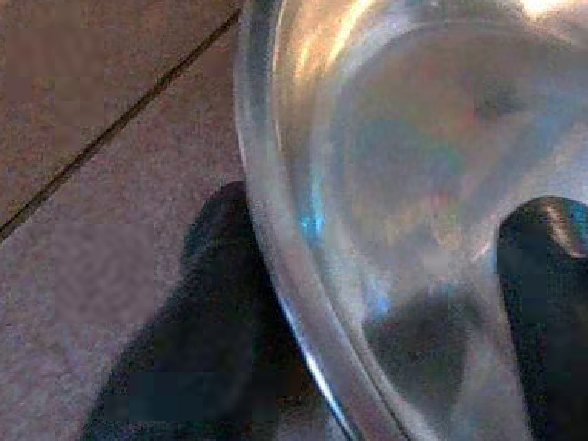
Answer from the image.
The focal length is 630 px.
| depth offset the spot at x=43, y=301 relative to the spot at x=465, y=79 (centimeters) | -4.8 |
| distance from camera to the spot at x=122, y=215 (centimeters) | 10.8 |
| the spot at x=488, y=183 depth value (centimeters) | 13.2 |
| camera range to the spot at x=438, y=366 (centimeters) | 10.3 |
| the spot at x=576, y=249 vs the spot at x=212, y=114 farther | spot at x=212, y=114 |
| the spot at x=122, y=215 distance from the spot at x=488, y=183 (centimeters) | 7.6 |
